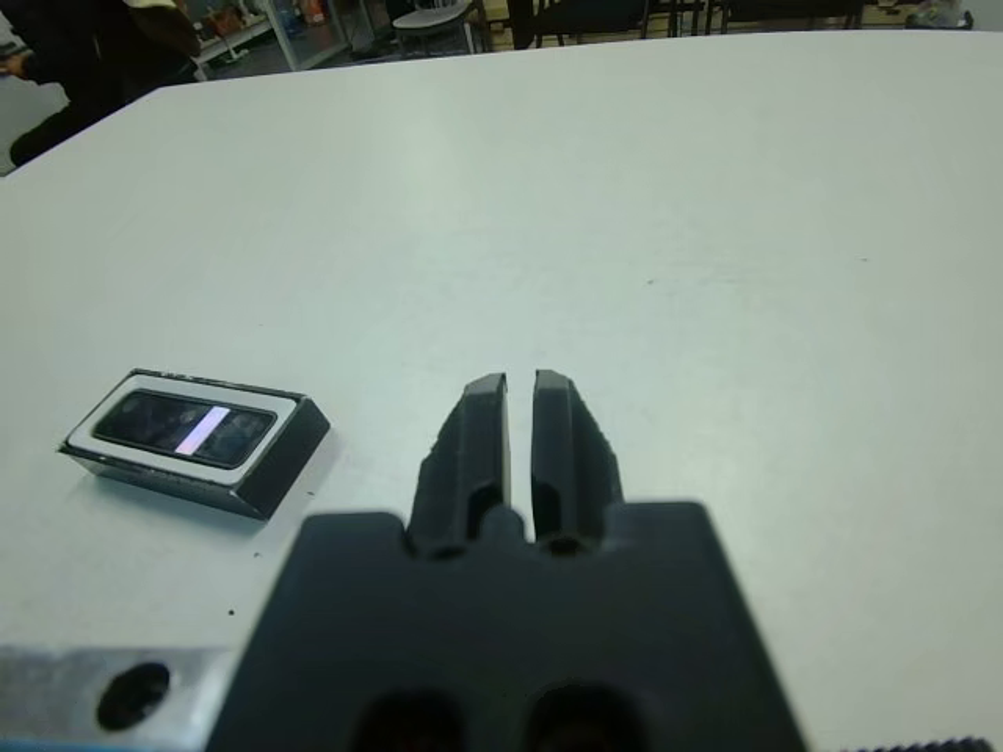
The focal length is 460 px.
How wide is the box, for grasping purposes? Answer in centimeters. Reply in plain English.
From the image, the width of the box is estimated at 5.3cm.
